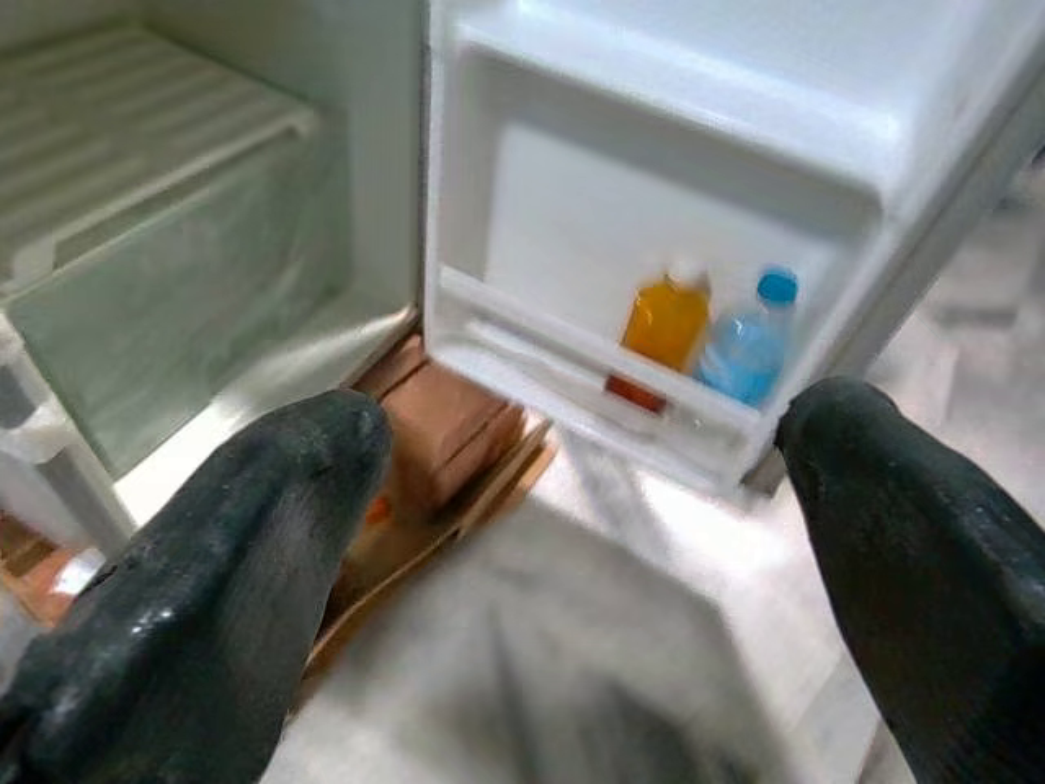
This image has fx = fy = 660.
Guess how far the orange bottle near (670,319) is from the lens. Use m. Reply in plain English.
From the lens, the orange bottle near (670,319) is about 0.488 meters away.

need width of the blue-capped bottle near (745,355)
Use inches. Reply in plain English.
The width of the blue-capped bottle near (745,355) is 2.0 inches.

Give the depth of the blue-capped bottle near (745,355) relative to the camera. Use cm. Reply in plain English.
The estimated depth of the blue-capped bottle near (745,355) from the camera is 46.9 centimeters.

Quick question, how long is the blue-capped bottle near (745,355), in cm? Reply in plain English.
The longest measurement of the blue-capped bottle near (745,355) is around 10.1 centimeters.

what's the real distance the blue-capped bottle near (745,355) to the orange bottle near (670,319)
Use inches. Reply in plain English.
Measured in 3D, the distance from the blue-capped bottle near (745,355) to the orange bottle near (670,319) is 2.3 inches.

